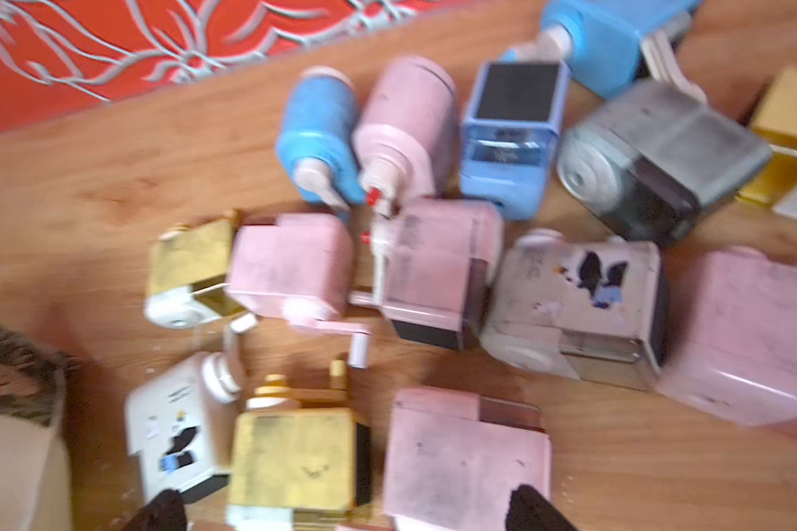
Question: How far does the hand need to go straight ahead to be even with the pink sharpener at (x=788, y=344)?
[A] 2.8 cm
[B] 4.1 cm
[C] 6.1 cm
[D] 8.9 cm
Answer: [D] 8.9 cm

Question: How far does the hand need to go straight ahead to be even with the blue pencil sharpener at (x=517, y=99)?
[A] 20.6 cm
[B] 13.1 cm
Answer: [A] 20.6 cm

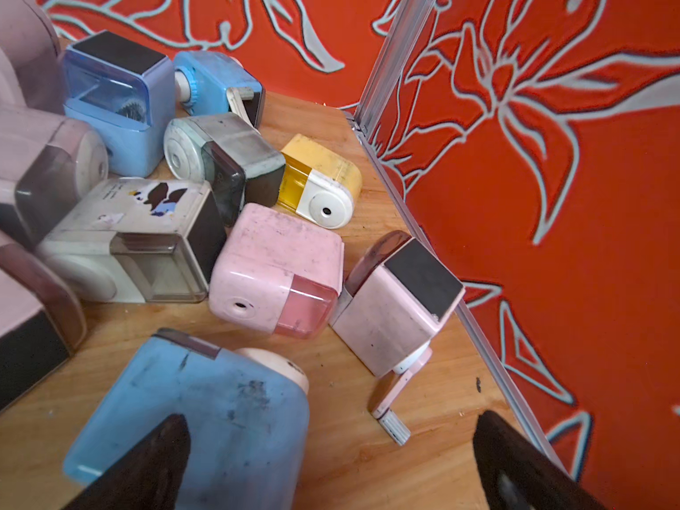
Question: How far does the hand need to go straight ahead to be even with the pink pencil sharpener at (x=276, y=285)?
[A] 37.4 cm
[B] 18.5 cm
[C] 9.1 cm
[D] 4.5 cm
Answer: [C] 9.1 cm

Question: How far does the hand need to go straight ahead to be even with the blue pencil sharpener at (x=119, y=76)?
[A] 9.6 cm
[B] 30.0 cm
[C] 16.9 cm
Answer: [C] 16.9 cm

